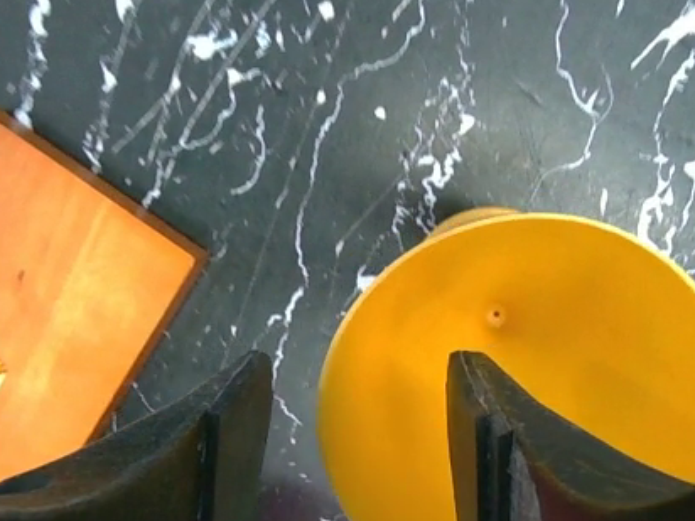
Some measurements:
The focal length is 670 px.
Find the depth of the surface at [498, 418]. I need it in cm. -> 9.7 cm.
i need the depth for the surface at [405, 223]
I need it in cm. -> 29.0 cm.
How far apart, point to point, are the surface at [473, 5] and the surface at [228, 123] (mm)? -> 116 mm.
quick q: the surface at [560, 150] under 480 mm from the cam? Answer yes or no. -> Yes.
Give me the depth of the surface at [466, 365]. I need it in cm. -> 12.8 cm.
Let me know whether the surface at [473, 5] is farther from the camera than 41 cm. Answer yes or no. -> No.
